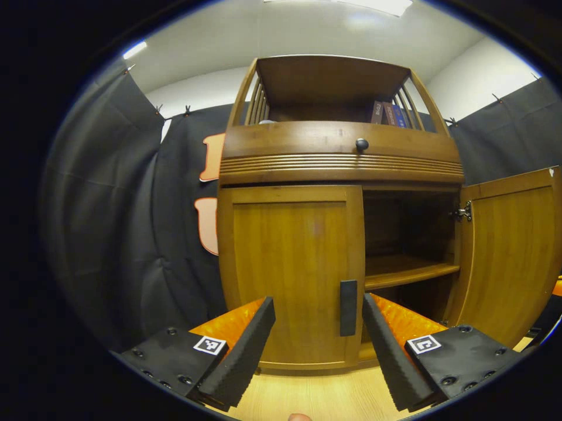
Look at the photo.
Q1. Find out if the point at (267, 150) is farther than 50 cm from the camera
Return JSON.
A1. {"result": false}

Q2. How far from the camera would you say the point at (229, 232) is, in cm? Return JSON.
A2. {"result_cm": 34.1}

Q3. Work out how far the point at (392, 176) is from the camera's viewpoint. Give it in cm. Return JSON.
A3. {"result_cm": 30.5}

Q4. Could you tell me how far apart the point at (192, 194) and the point at (392, 176) really are, in cm? Return JSON.
A4. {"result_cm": 92.4}

Q5. In terms of distance to the camera, which is greater: the point at (257, 308) or the point at (280, 173)? Return JSON.
A5. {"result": "point at (280, 173)"}

